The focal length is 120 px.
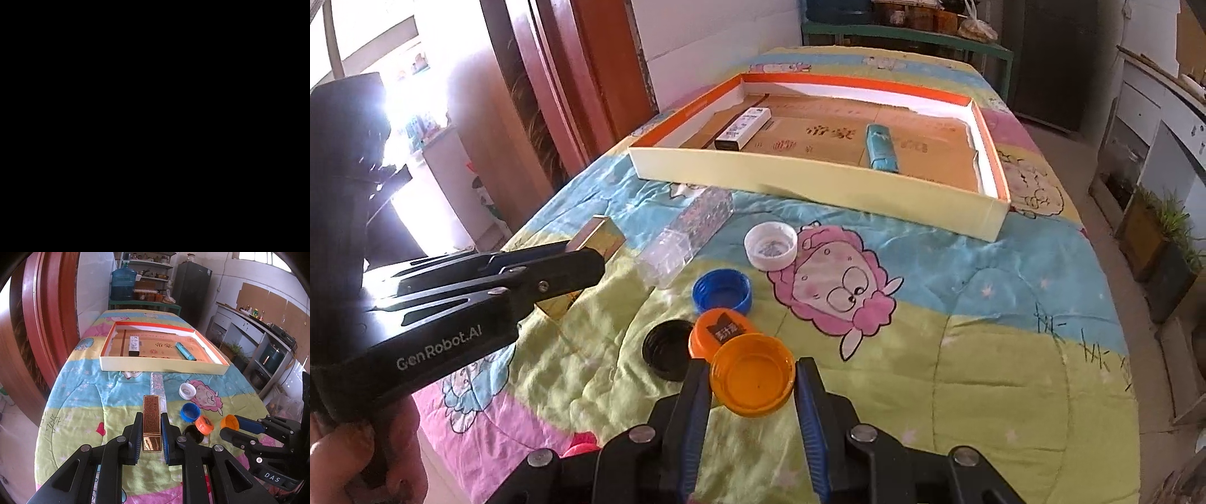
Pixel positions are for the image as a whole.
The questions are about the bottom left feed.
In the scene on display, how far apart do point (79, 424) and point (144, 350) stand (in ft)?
0.718

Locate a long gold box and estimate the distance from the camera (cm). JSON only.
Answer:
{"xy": [151, 420], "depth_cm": 11.4}

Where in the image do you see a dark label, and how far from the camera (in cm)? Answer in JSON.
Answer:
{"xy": [206, 421], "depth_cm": 15.4}

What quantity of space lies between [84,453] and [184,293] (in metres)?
2.487

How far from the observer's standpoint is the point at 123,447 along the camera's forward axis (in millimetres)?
74

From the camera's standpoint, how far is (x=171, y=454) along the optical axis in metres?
0.068

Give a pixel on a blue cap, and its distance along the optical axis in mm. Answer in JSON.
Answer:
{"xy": [189, 412], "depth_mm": 179}

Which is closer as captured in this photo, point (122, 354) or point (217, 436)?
point (217, 436)

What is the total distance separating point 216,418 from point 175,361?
131mm

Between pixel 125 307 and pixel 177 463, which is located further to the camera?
pixel 125 307

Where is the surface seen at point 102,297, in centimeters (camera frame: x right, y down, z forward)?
(-34.5, -60.7, 60.9)

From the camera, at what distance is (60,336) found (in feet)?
0.715

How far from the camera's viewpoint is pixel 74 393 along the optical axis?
0.171 m

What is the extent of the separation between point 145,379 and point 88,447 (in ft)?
0.544

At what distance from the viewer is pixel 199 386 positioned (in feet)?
0.743

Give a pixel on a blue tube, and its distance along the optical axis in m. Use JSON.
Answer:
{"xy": [185, 351], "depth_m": 0.296}

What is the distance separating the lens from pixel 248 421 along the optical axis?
0.404 feet

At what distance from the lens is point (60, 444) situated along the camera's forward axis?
0.109 m

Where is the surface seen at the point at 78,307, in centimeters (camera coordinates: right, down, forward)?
(-22.8, -23.9, 26.1)

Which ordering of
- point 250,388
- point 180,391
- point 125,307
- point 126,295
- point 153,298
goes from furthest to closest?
point 125,307
point 153,298
point 126,295
point 250,388
point 180,391

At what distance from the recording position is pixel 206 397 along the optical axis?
0.211 meters

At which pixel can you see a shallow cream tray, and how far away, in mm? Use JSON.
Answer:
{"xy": [164, 367], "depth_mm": 234}

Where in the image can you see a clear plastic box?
(158, 386)
